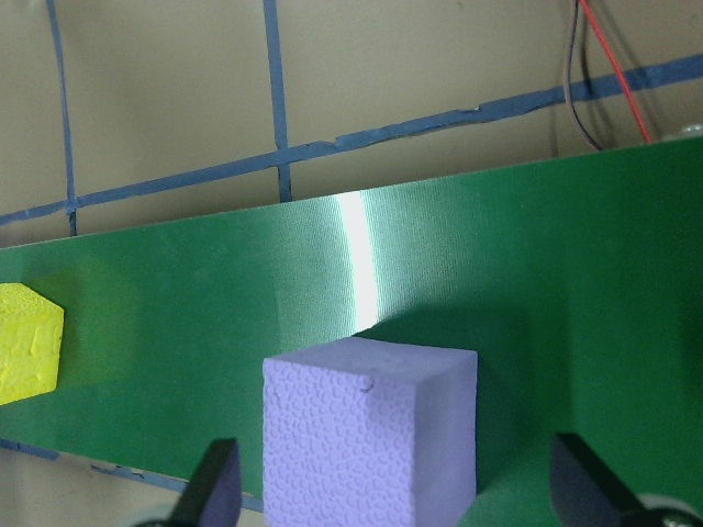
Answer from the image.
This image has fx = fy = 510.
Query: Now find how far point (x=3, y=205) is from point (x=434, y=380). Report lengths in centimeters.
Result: 53.5 centimeters
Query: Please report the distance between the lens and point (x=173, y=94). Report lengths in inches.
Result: 15.1 inches
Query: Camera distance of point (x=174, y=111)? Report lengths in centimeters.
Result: 38.4 centimeters
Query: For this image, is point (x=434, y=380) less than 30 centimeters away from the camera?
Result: yes
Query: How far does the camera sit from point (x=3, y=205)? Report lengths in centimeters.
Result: 52.2 centimeters
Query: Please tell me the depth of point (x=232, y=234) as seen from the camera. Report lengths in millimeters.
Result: 262 millimeters
